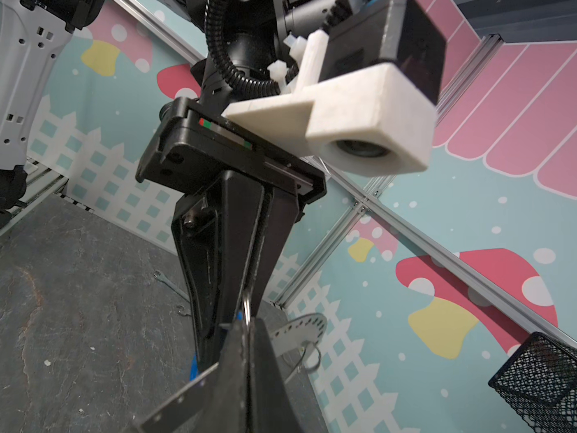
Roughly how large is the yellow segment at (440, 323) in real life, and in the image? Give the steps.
Physical size ≈ 9.6 cm
Opposite edges: (427, 346), (453, 303)
Size in the image = √((453 − 427)² + (346 − 303)²) = 50 px
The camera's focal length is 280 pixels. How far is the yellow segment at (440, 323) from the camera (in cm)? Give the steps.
Distance from the camera = focal length × physical size ÷ size in the image = 280 × 9.6 ÷ 50 = 53.8 cm
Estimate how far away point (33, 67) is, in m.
0.33
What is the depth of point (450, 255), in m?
0.56
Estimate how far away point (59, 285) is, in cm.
45.4
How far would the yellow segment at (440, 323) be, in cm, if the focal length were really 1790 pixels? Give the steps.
Distance from the camera = focal length × physical size ÷ size in the image = 1790 × 9.6 ÷ 50 = 343.7 cm
